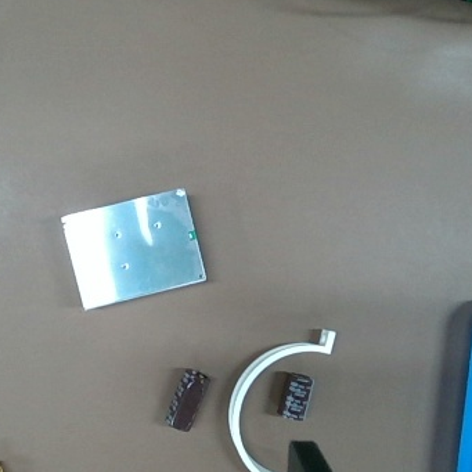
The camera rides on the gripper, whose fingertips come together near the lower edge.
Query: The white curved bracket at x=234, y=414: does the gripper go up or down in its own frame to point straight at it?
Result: down
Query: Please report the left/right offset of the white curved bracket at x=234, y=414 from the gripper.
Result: 0.086 metres to the right
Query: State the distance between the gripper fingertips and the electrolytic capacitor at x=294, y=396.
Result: around 0.443 metres
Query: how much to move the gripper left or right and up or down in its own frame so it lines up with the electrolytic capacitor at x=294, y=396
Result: 0.149 metres to the right, then 0.112 metres down
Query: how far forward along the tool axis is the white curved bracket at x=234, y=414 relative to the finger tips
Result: around 0.402 metres
